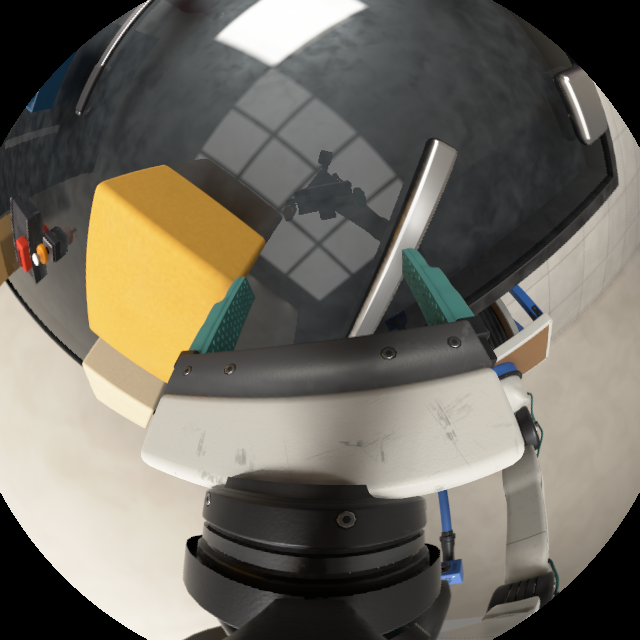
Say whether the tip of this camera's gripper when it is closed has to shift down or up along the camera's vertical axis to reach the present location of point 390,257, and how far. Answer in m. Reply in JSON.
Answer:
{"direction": "up", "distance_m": 0.037}

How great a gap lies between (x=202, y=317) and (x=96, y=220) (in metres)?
0.142

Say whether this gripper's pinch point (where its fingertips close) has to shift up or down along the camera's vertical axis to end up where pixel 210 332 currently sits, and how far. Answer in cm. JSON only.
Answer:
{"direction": "down", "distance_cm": 3.9}

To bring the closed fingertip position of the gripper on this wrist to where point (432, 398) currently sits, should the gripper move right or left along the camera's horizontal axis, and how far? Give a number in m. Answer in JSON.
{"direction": "right", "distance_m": 0.025}

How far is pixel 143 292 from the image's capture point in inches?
6.16

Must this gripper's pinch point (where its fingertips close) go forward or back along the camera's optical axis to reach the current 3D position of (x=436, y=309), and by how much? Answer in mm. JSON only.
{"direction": "back", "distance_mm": 58}

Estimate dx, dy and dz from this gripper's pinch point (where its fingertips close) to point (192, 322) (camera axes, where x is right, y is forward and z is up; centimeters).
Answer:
(-12.1, 3.1, -3.5)

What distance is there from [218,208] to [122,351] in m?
0.243

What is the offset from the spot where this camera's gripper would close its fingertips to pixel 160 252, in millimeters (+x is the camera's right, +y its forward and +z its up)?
(-125, -17, 19)

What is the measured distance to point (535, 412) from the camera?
140.2cm

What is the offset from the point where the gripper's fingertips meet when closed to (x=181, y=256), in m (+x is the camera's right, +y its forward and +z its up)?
(-0.106, -0.013, 0.015)

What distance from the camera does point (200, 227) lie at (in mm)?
160

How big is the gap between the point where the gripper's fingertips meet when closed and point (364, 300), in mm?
140

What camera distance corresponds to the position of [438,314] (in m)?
0.088

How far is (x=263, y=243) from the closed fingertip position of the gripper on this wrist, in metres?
0.114

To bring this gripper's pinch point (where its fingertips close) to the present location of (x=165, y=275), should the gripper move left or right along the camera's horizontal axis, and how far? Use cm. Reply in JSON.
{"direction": "left", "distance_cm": 12.9}

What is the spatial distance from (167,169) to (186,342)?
196 mm

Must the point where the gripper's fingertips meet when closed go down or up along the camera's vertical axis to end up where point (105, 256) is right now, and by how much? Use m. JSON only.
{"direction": "up", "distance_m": 0.027}

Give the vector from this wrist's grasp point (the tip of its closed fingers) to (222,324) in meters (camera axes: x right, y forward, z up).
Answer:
(-0.057, -0.034, -0.035)

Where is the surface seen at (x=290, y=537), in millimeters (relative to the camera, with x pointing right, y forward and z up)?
(-5, 23, -36)
